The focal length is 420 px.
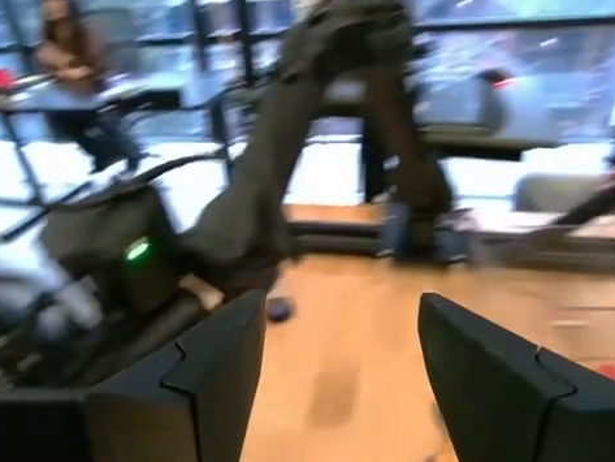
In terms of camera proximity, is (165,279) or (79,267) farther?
(165,279)

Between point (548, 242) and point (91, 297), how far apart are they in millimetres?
588

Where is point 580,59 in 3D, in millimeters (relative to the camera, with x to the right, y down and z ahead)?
(1864, -1172, 2883)

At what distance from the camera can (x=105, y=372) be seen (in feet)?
0.842

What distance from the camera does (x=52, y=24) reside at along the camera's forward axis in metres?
2.388

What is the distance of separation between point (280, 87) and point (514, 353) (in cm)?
31.0

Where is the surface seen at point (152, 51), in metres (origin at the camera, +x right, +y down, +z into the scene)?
(-1.197, -1.387, 3.235)

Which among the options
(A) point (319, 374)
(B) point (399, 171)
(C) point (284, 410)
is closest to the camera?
(C) point (284, 410)

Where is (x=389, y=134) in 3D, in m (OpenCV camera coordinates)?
(0.100, -0.117, 0.515)

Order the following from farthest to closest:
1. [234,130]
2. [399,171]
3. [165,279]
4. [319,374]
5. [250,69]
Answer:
1. [234,130]
2. [250,69]
3. [399,171]
4. [319,374]
5. [165,279]

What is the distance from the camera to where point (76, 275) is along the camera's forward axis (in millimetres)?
256

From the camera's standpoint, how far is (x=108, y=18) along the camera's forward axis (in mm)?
2704

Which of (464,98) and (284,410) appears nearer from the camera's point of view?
(284,410)

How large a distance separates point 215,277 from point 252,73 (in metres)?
0.926

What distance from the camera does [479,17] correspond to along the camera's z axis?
2.801 m

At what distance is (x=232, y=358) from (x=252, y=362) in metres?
0.016

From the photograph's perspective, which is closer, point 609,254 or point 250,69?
point 609,254

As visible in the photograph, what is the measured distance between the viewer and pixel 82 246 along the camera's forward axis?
0.252 meters

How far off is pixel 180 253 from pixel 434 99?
0.989 m

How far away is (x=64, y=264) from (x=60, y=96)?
213.7cm

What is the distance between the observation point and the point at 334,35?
1.128ft

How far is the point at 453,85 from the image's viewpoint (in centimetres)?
123.1

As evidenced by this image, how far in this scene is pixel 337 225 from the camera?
0.732 metres
